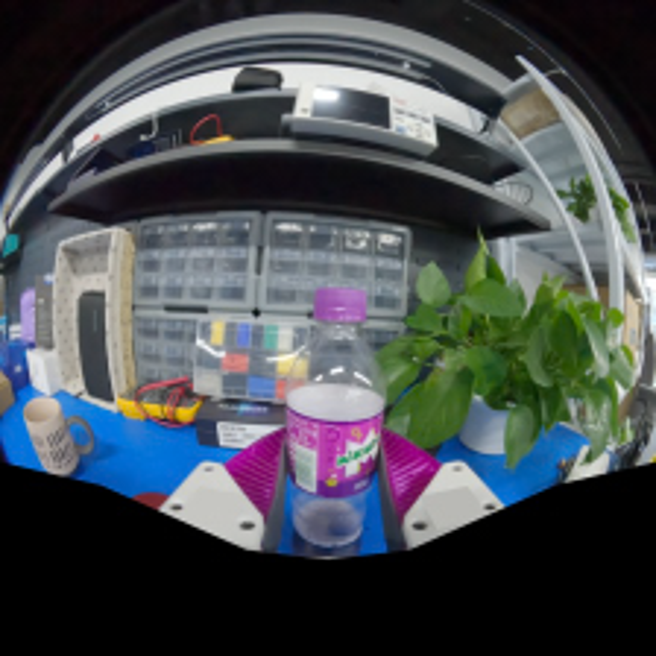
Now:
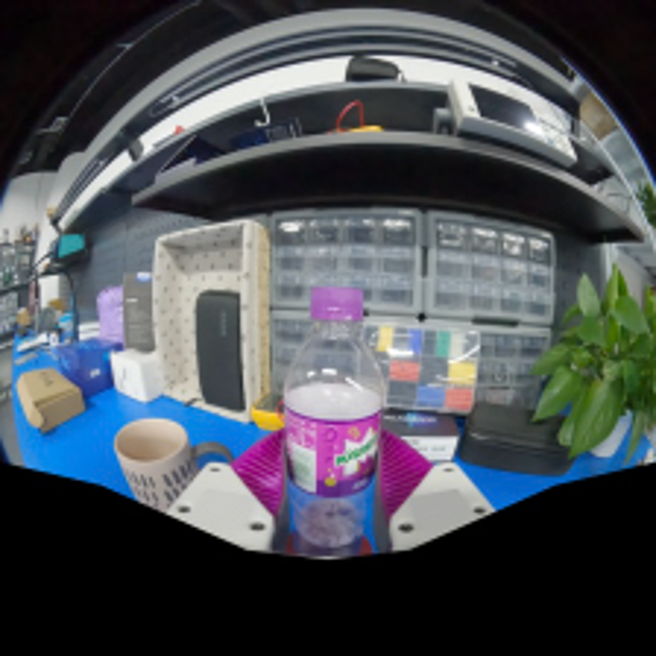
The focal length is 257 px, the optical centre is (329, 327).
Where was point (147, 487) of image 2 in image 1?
[40, 447]
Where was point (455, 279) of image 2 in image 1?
[289, 276]
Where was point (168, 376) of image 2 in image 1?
[63, 371]
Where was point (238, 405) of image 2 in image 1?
[109, 396]
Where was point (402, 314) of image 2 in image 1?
[238, 310]
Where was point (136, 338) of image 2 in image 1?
[42, 336]
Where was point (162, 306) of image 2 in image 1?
[58, 305]
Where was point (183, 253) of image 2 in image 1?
[75, 257]
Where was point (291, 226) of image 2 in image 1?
[153, 232]
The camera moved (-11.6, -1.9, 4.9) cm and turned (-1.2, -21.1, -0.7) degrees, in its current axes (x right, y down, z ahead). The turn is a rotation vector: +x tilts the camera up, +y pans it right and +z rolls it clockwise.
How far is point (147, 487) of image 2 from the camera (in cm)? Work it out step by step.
In image 1: (40, 447)
Lens distortion: too large to triangulate
Depth ≈ 15.9 cm
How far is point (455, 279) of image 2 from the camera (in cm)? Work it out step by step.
In image 1: (289, 276)
Lens distortion: too large to triangulate
Depth ≈ 38.3 cm
